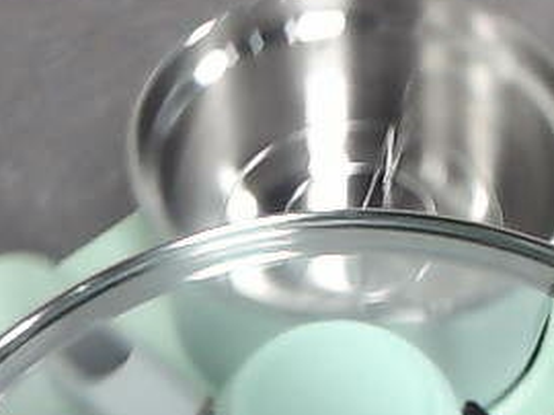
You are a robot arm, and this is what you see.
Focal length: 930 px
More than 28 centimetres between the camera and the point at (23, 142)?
Yes.
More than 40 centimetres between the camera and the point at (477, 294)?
No.
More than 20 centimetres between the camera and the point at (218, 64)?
Yes.
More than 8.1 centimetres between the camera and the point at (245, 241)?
Yes.
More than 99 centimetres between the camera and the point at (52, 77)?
No.
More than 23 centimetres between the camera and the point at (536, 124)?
Yes.
